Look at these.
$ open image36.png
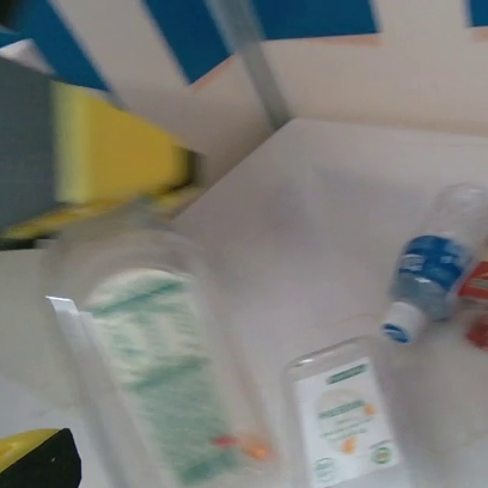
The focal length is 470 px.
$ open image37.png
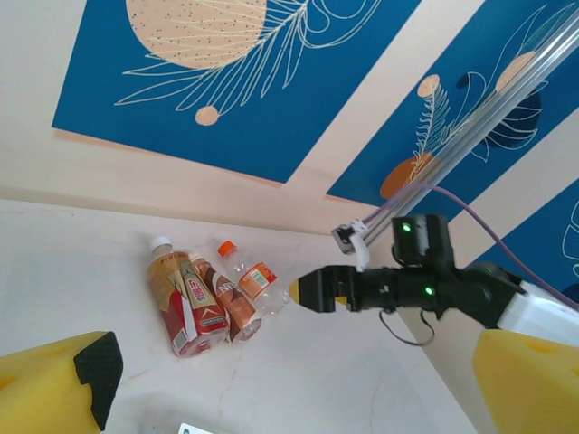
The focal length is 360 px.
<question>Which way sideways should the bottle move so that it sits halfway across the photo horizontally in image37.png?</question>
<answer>Right</answer>
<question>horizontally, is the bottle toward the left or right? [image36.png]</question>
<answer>Right</answer>
